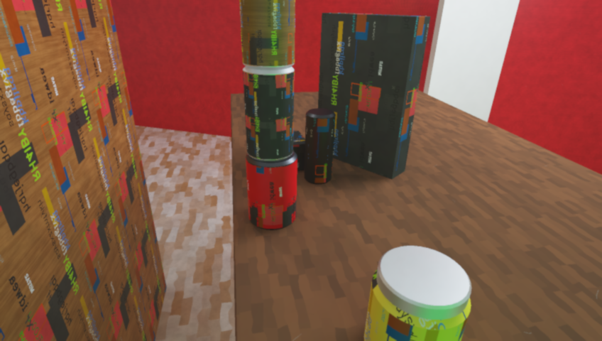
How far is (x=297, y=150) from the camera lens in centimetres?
68.1

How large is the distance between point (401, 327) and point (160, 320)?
1447mm

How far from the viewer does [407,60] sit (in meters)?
0.58

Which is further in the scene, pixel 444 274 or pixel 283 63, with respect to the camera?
pixel 283 63

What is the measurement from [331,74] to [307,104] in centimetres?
48.0

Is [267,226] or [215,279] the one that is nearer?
[267,226]

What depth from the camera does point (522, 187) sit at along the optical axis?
2.157 ft

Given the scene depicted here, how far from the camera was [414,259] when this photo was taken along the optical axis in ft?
1.03

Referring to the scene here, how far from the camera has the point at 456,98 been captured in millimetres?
2067

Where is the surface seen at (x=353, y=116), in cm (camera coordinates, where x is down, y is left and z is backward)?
(-10.8, -10.6, -69.0)

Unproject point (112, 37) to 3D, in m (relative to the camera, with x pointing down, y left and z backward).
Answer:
(-0.423, 0.599, -1.099)

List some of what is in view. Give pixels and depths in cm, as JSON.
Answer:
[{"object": "jar", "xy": [417, 297], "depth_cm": 27.3}, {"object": "can", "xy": [269, 113], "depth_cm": 43.9}]

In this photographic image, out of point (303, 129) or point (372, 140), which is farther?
point (303, 129)

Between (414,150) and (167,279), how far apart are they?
137.5 cm

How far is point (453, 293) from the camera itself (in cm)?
27.7

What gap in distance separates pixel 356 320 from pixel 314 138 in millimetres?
324

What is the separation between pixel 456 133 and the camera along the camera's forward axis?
0.93m

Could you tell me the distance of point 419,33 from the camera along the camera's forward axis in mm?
574
